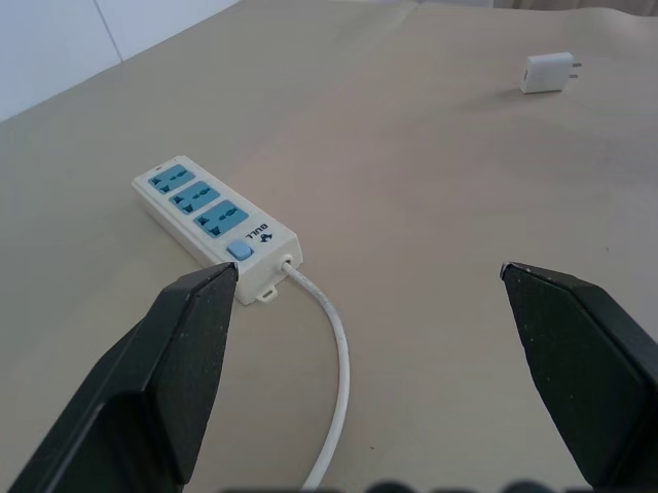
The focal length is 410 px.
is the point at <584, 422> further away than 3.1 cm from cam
yes
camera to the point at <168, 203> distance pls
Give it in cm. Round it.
32 cm
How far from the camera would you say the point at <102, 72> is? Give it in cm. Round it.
64 cm
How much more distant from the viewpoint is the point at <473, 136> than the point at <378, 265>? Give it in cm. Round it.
11 cm
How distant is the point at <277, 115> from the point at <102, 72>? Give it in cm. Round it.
36 cm
